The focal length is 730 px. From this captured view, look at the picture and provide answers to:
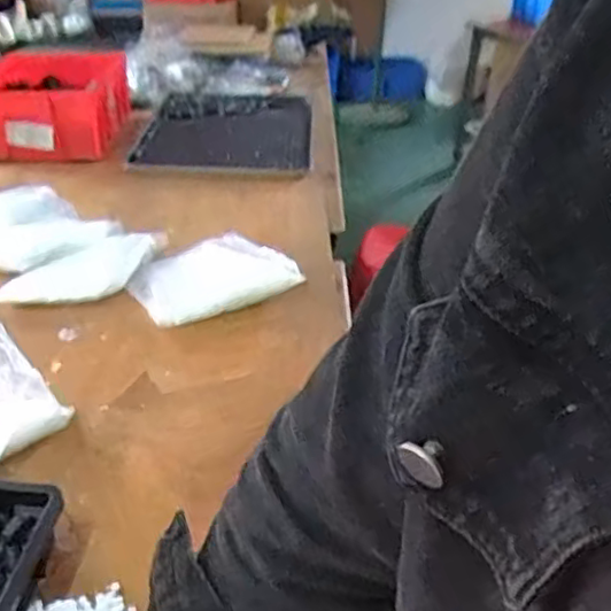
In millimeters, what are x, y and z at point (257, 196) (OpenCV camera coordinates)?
(-100, -223, 1529)

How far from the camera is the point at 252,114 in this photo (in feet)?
6.901

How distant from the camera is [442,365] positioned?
21.1 cm

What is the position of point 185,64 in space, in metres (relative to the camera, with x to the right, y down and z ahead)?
(-0.371, -0.736, 2.284)

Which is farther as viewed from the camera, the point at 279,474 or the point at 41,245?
the point at 41,245

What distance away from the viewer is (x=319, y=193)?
1.576 m

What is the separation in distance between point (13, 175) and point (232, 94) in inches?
32.18

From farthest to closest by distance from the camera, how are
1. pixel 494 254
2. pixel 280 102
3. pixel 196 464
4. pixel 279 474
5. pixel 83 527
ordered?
pixel 280 102, pixel 196 464, pixel 83 527, pixel 279 474, pixel 494 254

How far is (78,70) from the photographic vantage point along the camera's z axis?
1783 mm

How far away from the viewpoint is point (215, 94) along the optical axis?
213.1 cm

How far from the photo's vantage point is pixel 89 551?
0.652 m

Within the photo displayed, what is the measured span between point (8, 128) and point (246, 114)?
2.553 ft

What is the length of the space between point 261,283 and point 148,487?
413mm

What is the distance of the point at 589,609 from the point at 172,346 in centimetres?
82.1

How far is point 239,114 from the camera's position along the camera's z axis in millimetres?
2083

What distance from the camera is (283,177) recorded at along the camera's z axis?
157.8 centimetres

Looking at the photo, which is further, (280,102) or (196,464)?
(280,102)

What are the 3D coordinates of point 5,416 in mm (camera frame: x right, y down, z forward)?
(-327, 120, 772)

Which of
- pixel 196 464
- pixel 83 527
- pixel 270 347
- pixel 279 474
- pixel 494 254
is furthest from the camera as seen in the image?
pixel 270 347

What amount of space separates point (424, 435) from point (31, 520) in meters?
0.505

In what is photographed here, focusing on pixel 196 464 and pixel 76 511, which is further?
pixel 196 464

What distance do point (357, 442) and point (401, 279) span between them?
64 mm

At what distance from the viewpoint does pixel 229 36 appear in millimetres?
2682
